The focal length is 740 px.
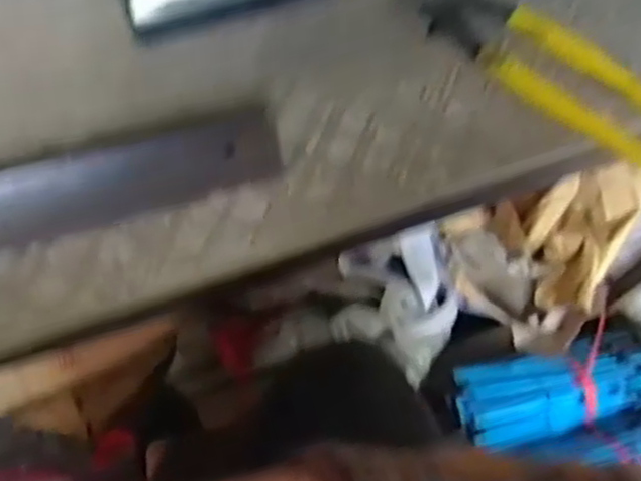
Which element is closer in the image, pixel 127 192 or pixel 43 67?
pixel 127 192

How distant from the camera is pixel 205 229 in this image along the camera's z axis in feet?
1.200

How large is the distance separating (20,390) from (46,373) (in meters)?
0.049

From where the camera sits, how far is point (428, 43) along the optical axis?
43.3cm

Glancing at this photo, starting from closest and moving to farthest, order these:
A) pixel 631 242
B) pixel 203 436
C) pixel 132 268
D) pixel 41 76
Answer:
pixel 132 268
pixel 41 76
pixel 203 436
pixel 631 242

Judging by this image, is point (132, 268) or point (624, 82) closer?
point (132, 268)

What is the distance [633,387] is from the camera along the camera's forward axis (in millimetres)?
976

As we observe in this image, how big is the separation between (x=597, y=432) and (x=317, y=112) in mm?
720

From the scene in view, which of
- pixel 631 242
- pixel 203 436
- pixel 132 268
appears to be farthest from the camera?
pixel 631 242

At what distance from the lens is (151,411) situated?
2.952 ft

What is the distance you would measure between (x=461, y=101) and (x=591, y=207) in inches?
22.31

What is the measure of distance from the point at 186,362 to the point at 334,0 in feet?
2.362

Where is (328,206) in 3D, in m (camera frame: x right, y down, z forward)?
(0.003, -0.017, 0.382)

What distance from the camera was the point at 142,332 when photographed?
988 millimetres

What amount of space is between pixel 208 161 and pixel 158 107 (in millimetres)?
59

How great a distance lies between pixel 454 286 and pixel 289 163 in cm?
60.4

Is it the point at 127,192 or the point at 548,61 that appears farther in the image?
the point at 548,61

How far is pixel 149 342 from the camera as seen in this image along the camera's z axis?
99.4 centimetres

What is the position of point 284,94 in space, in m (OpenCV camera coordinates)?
(-0.021, -0.079, 0.404)

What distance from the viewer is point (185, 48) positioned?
0.416 meters

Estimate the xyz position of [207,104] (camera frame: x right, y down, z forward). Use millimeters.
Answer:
(-62, -74, 402)

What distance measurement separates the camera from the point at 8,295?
13.42 inches

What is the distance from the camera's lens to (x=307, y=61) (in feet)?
1.357
